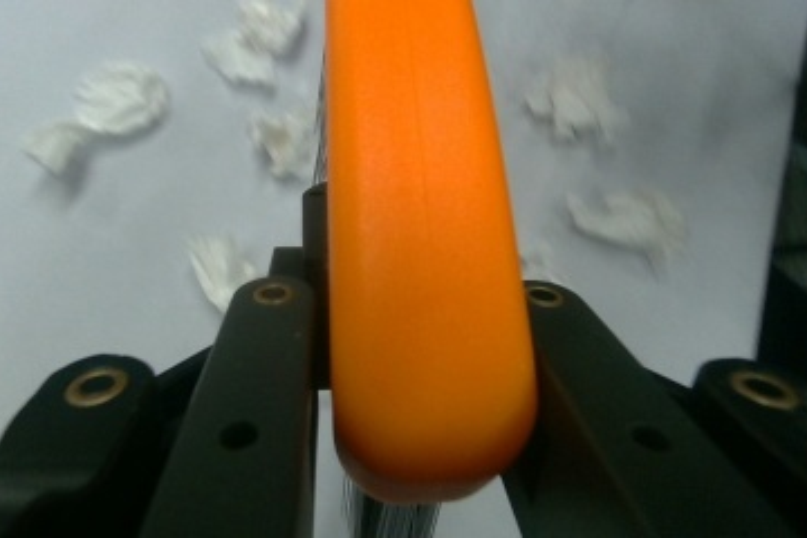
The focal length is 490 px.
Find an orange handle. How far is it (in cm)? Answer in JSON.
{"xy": [431, 348], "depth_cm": 6.7}
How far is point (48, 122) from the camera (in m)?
0.217
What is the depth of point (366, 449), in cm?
6.5
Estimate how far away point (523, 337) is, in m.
0.068
